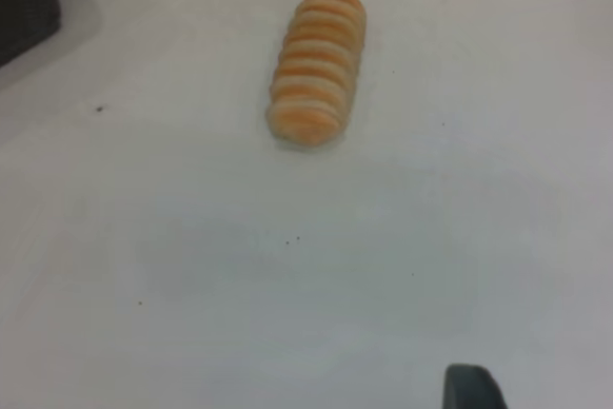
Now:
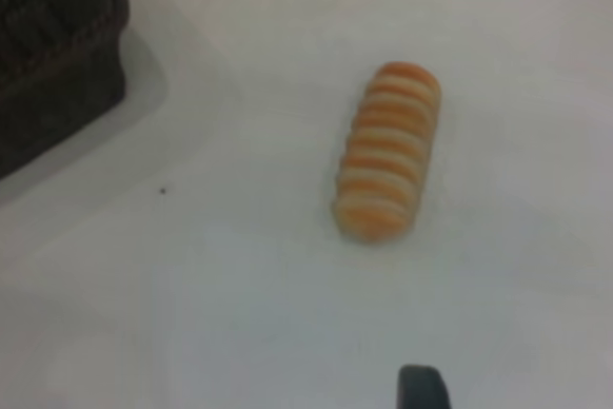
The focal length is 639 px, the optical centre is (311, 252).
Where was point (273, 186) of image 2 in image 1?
[210, 103]
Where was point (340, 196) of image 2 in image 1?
[275, 103]
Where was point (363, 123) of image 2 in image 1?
[295, 38]
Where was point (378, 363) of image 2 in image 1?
[317, 253]
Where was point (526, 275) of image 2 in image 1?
[450, 173]
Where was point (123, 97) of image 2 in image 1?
[60, 27]
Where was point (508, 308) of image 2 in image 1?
[435, 201]
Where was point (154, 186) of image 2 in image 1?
[92, 105]
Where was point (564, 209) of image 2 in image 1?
[481, 116]
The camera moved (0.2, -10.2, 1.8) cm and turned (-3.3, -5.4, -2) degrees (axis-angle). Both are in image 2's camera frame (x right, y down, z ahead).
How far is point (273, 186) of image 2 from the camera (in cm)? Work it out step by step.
In image 1: (210, 103)
Lens distortion: small
Without the rotation = (210, 103) rotated by (3.3, 5.4, 2) degrees = (276, 63)
Shift in y = 63 − 186 = -123 px
Pixels from centre = 63 − 252 = -189 px
Depth = (focal length × move down − pixels from centre × move ahead) ÷ shift = (639 × (-10.2) − (-189) × 1.8) ÷ (-123) = (-6517.8 − (-340.2)) ÷ (-123) = -6177.6 ÷ (-123) = 50.2 cm
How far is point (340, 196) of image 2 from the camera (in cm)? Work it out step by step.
In image 1: (275, 103)
Lens distortion: small
Without the rotation = (275, 103) rotated by (3.3, 5.4, 2) degrees = (341, 64)
Shift in y = 64 − 196 = -132 px
Pixels from centre = 64 − 252 = -188 px
Depth = (focal length × move down − pixels from centre × move ahead) ÷ shift = (639 × (-10.2) − (-188) × 1.8) ÷ (-132) = (-6517.8 − (-338.4)) ÷ (-132) = -6179.4 ÷ (-132) = 46.8 cm
